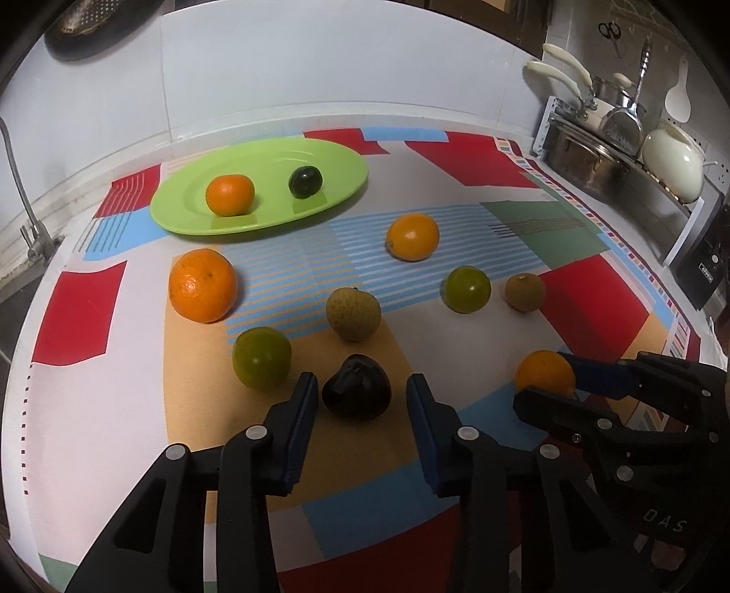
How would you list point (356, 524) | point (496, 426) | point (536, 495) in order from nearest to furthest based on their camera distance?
point (536, 495) → point (356, 524) → point (496, 426)

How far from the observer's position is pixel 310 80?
287mm

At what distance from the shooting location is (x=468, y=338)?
0.498ft

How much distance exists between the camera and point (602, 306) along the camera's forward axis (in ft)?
0.603

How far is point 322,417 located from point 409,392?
0.041m

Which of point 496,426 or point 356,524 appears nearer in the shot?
point 356,524

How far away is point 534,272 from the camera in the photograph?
0.654ft

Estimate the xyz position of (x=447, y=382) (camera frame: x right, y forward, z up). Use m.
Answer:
(0.043, 0.133, -0.037)

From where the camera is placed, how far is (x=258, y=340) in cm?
11.2

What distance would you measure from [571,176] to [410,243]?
0.522 m

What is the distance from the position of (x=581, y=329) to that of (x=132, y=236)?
15.51 inches

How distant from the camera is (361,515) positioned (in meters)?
0.091

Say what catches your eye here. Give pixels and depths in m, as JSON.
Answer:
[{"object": "patchwork tablecloth", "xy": [589, 297], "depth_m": 0.189}, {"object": "pot rack", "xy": [547, 121], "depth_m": 0.405}]

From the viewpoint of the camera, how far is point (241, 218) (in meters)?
0.189

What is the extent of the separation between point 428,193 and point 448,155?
15.7 centimetres

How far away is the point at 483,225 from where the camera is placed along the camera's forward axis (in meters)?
0.236

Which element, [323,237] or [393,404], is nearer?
[393,404]

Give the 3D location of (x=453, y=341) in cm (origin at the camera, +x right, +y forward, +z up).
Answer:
(5.1, 15.0, -1.8)
